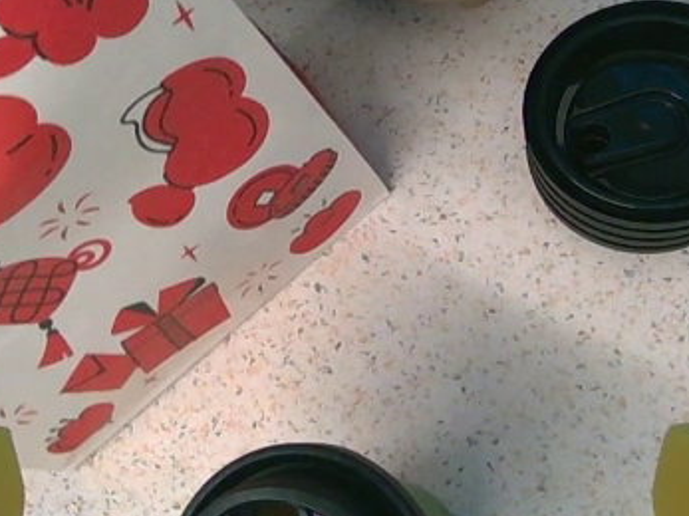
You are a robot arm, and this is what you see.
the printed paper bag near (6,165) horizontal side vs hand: left
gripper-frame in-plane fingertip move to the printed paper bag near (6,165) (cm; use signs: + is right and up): -9.4, -2.4
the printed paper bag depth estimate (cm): 22.4
